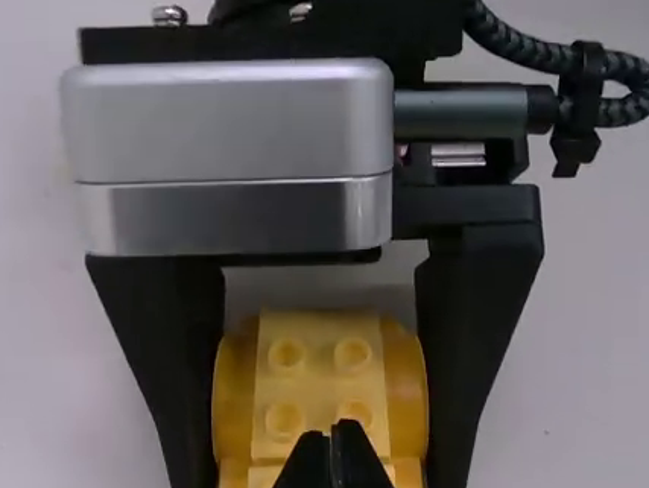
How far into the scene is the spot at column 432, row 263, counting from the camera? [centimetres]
Maybe 15.1 cm.

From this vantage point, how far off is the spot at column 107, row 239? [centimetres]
Looks like 7.8 cm.

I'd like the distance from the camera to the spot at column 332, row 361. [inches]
5.8 in from the camera.

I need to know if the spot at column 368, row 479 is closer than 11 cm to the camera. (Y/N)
Y

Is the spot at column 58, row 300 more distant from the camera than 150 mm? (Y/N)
Y

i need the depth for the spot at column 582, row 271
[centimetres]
Approximately 21.5 cm.

